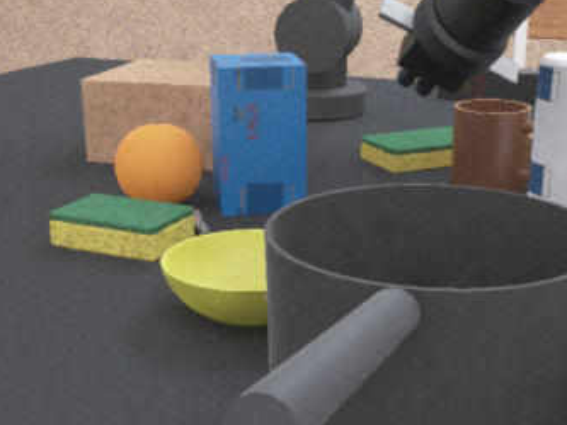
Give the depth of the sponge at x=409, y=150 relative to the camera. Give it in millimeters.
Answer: Close to 963 mm.
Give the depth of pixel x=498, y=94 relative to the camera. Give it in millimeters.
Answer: Close to 1307 mm.
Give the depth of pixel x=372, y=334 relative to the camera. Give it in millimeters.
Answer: Close to 345 mm.
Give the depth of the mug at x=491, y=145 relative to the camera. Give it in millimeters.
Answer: Close to 869 mm.
